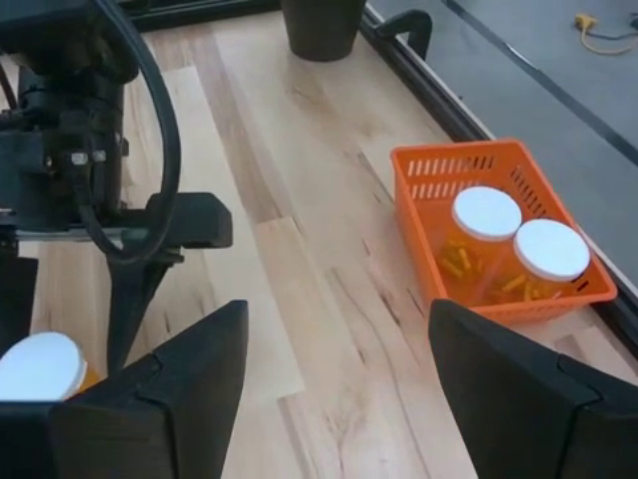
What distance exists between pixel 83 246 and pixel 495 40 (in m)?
2.412

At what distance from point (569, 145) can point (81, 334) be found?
1.923 metres

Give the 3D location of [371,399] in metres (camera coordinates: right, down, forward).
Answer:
(0.034, 0.106, 0.286)

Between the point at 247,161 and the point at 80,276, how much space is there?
0.595 feet

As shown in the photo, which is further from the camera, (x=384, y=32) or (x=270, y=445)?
(x=384, y=32)

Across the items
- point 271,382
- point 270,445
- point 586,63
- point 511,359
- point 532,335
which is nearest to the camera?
point 511,359

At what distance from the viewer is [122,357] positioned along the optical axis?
23.8cm

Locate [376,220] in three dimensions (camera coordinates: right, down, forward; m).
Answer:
(0.050, -0.017, 0.382)

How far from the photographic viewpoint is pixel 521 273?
0.289m

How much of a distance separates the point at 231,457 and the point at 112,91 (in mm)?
228

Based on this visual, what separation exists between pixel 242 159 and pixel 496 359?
0.375 m

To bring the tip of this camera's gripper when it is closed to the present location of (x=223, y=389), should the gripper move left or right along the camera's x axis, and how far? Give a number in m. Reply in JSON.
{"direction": "left", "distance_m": 0.024}

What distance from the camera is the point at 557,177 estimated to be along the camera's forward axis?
165.1 centimetres

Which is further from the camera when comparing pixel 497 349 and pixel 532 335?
pixel 532 335

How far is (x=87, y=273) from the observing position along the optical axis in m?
0.336

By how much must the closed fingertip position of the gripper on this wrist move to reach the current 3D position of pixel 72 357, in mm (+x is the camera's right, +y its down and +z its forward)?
(-140, 45, 118)

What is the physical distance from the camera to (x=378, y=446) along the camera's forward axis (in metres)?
0.269

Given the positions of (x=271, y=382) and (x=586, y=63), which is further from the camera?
(x=586, y=63)

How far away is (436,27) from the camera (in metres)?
2.319

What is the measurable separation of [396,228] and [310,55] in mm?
272

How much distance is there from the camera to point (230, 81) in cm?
50.3

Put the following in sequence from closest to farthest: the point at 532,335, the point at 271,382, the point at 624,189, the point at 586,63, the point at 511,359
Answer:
the point at 511,359
the point at 271,382
the point at 532,335
the point at 624,189
the point at 586,63

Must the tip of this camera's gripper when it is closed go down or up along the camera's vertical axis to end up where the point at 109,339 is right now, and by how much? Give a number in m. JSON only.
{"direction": "down", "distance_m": 0.037}

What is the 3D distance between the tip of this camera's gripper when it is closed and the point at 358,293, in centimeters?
22.9

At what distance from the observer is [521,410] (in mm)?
71

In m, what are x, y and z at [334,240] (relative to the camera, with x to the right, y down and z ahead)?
(0.012, 0.001, 0.366)

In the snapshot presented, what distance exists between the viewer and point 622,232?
1499 mm
